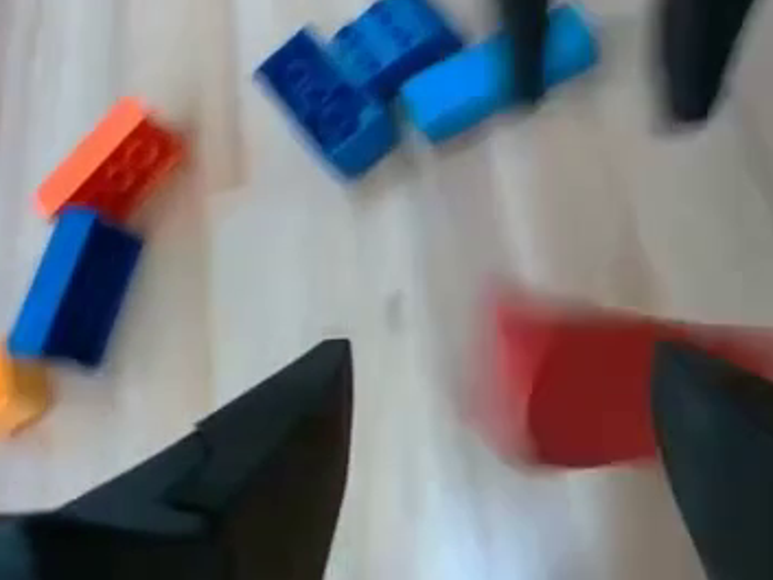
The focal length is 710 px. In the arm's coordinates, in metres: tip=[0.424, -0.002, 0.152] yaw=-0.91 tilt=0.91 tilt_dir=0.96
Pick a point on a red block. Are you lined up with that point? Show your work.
Red block: pixel (574, 351)
Going straight down, the gripper lands at: (515, 393)
Gap right in the picture ≈ 0.011 m
Gap up in the picture ≈ 0.006 m
Picture right, in the arm's axes = (cos(yaw), sin(yaw)) = (cos(-0.91), sin(-0.91)) = (0.614, -0.790)
Picture up, in the arm's axes = (-sin(yaw), cos(yaw)) = (0.790, 0.614)
Move = gap right × picture right + gap up × picture up = 0.011 × (0.614, -0.790) + 0.006 × (0.790, 0.614) = (0.011, -0.005) m
Target = tip + move = (0.424, -0.002) + (0.011, -0.005) = (0.435, -0.007) m
Distance to move = √(0.011² + (-0.005)²) = 0.012 m
Lined up (within 0.02 m)? 0.012 < 0.02, so yes
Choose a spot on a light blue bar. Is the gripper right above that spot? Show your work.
Light blue bar: pixel (458, 90)
Going straight down, the gripper lands at: (515, 393)
Gap right in the picture ≈ -0.039 m
Gap up in the picture ≈ 0.153 m
Picture right, in the arm's axes = (cos(yaw), sin(yaw)) = (cos(-0.91), sin(-0.91)) = (0.614, -0.790)
Picture up, in the arm's axes = (-sin(yaw), cos(yaw)) = (0.790, 0.614)
Move = gap right × picture right + gap up × picture up = -0.039 × (0.614, -0.790) + 0.153 × (0.790, 0.614) = (0.097, 0.125) m
Target = tip + move = (0.424, -0.002) + (0.097, 0.125) = (0.521, 0.123) m
Distance to move = √(0.097² + 0.125²) = 0.158 m
Lined up (within 0.02 m)? 0.158 ≥ 0.02, so no
